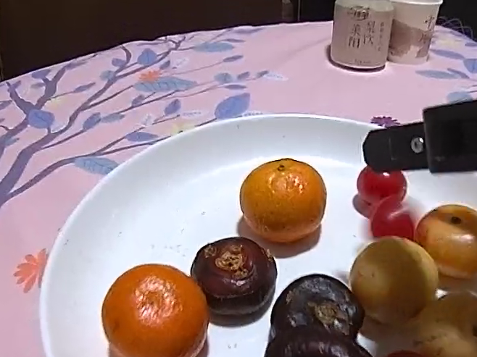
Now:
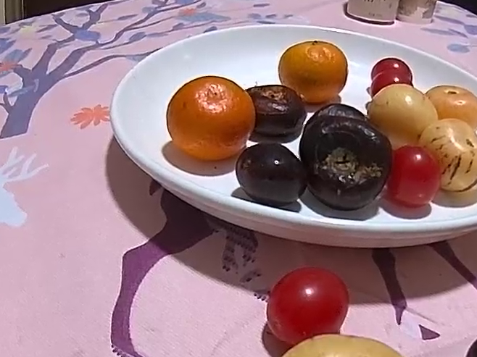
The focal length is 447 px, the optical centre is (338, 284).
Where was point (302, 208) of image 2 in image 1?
out of view
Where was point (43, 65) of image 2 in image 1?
out of view
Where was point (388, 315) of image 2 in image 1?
out of view
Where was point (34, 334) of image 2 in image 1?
out of view
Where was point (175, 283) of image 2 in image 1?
out of view
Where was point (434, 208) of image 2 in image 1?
out of view
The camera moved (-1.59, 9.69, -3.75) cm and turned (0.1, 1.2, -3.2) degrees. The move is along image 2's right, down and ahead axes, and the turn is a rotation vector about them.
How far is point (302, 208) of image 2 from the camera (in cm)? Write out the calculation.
Match in image 1: out of view, so can't triangulate
Depth ≈ 20.7 cm
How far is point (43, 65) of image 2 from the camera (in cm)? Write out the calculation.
Match in image 1: out of view, so can't triangulate
Depth ≈ 31.6 cm
